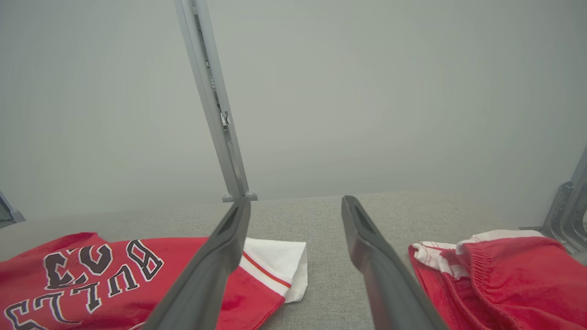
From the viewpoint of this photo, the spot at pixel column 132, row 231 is 15.0 inches away.
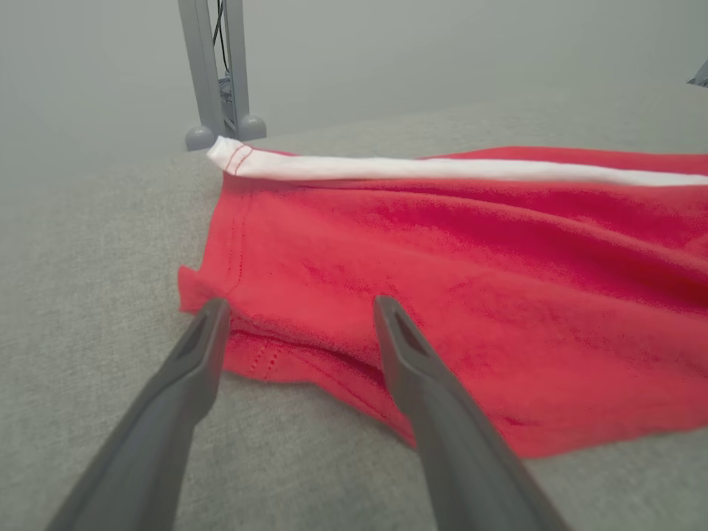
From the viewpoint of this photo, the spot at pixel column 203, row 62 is 17.1 inches away.
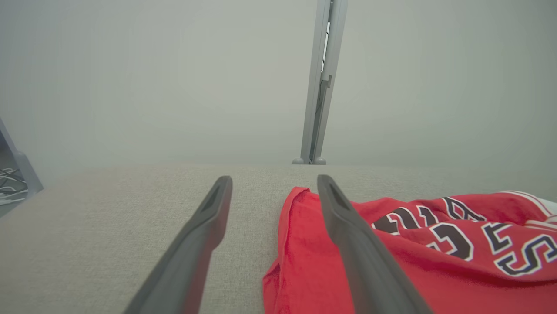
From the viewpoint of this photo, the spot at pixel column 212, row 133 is 26.0 inches away.
